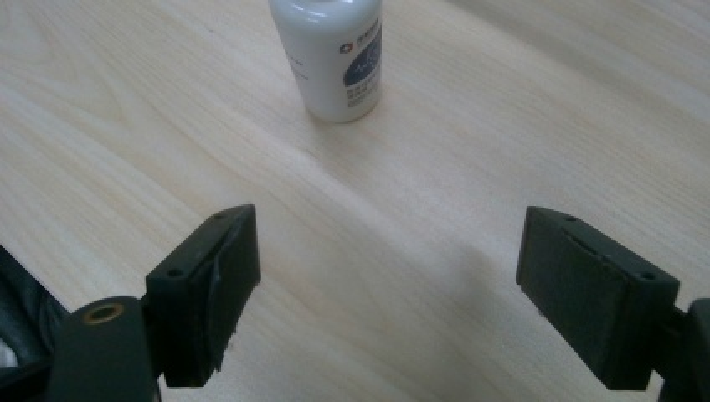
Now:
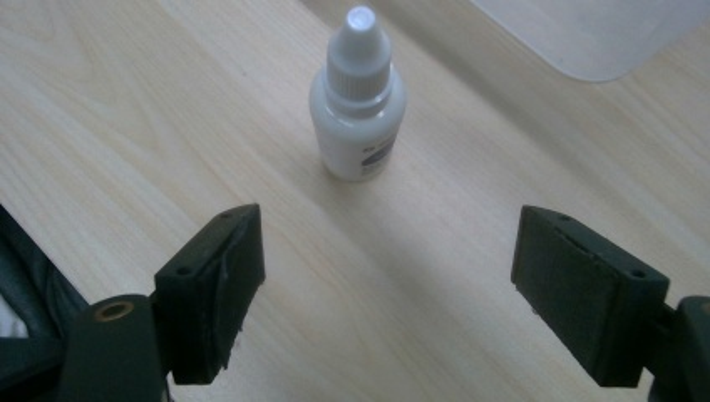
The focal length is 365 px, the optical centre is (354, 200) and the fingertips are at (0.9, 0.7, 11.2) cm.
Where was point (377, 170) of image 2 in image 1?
[367, 99]
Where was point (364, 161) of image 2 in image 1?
[346, 75]
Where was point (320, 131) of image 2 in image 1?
[287, 34]
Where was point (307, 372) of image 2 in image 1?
[313, 347]
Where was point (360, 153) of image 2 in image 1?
[338, 55]
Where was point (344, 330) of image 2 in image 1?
[351, 291]
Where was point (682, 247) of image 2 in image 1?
out of view
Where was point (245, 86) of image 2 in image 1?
[213, 42]
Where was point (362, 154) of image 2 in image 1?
[341, 59]
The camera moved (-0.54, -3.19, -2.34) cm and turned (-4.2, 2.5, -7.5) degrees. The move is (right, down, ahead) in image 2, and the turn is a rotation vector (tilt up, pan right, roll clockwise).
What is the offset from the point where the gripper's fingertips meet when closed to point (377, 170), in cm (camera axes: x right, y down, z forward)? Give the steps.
Match in image 1: (367, 99)
Lens distortion: small
With the camera's turn undone = (367, 99) rotated by (4.2, -2.5, 7.5) degrees = (366, 71)
Shift in y = 71 - 170 = -99 px
Pixels from centre = 71 - 200 = -129 px
Depth = (focal length * move down - pixels from centre * move ahead) / shift = (365 * (-3.19) - (-129) * (-2.34)) / (-99) = (-1164.35 - 301.86) / (-99) = -1466.21 / (-99) = 14.8 cm
Right of the camera = (x - centre x) * depth / focal length = (377 - 354) * 14.8 / 365 = 0.9 cm
Down from the camera = (y - centre y) * depth / focal length = (170 - 200) * 14.8 / 365 = -1.2 cm
From the fingertips = (right, down, depth) - fingertips = (0.9, -1.2, 14.8) - (0.9, 0.7, 11.2) = (0.0, -1.9, 3.6) cm
Between the fingers? no
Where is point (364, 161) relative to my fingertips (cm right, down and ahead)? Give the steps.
Match in image 1: (346, 75)
Lens distortion: small
With the camera's turn undone = (346, 75) rotated by (4.2, -2.5, 7.5) degrees = (348, 43)
Shift in y = 43 - 161 = -118 px
Pixels from centre = 43 - 200 = -157 px
Depth = (focal length * move down - pixels from centre * move ahead) / shift = (365 * (-3.19) - (-157) * (-2.34)) / (-118) = (-1164.35 - 367.38) / (-118) = -1531.73 / (-118) = 13.0 cm
Right of the camera = (x - centre x) * depth / focal length = (364 - 354) * 13.0 / 365 = 0.4 cm
Down from the camera = (y - centre y) * depth / focal length = (161 - 200) * 13.0 / 365 = -1.4 cm
From the fingertips = (right, down, depth) - fingertips = (0.4, -1.4, 13.0) - (0.9, 0.7, 11.2) = (-0.5, -2.1, 1.8) cm
Between the fingers? no
